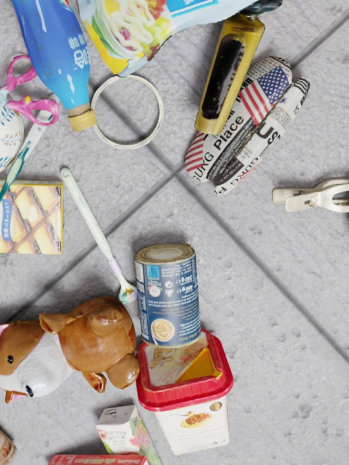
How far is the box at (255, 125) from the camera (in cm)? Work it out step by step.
Endpoints: (291, 67), (199, 181)
Actual span ≈ 16.8 cm
Apparent span = √((291 - 199)² + (181 - 67)²) = 146 px
Focal length ≈ 590 px
Depth = focal length · actual span / apparent span = 590 · 16.8 / 146 = 67.9 cm
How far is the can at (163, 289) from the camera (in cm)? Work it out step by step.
Endpoints: (163, 244), (171, 347)
Actual span ≈ 12.7 cm
Apparent span = √((171 - 163)² + (347 - 244)²) = 103 px
Depth = focal length · actual span / apparent span = 590 · 12.7 / 103 = 72.7 cm
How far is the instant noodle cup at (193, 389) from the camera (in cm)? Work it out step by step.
Endpoints: (203, 329), (202, 450)
Actual span ≈ 15.3 cm
Apparent span = √((203 - 202)² + (450 - 329)²) = 121 px
Depth = focal length · actual span / apparent span = 590 · 15.3 / 121 = 74.6 cm
